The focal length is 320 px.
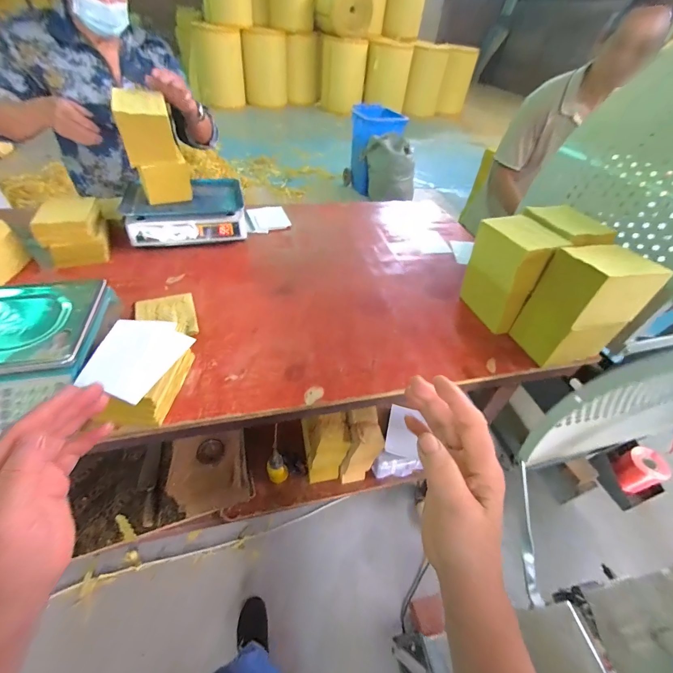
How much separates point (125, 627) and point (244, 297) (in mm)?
1115

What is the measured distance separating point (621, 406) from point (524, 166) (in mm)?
1032

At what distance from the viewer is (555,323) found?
0.660 meters

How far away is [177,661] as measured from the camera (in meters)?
0.971

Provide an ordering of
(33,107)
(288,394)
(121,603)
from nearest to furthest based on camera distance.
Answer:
(288,394) < (33,107) < (121,603)

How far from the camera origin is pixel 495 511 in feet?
0.784

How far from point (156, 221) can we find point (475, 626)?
103.8cm

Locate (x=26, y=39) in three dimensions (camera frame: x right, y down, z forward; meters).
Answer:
(-0.852, -0.815, 0.881)

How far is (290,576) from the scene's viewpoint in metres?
1.119

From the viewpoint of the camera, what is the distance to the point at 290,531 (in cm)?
119.6

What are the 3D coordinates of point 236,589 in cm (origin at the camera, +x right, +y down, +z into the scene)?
(-33.8, 85.8, 108.7)

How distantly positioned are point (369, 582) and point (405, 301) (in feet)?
3.211

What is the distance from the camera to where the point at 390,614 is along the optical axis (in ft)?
3.452

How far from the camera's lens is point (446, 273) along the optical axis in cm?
94.8

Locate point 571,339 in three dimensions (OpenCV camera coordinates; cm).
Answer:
(46.8, 0.7, 64.0)

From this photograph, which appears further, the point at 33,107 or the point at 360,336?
the point at 33,107

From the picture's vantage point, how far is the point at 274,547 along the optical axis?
1.162 meters

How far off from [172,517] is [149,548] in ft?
1.265

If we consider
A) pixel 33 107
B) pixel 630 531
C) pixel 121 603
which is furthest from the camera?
pixel 630 531

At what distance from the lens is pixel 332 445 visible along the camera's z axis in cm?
88.5

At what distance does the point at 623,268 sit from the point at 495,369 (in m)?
0.284

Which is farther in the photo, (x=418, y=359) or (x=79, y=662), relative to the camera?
(x=79, y=662)

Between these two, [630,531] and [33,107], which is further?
[630,531]
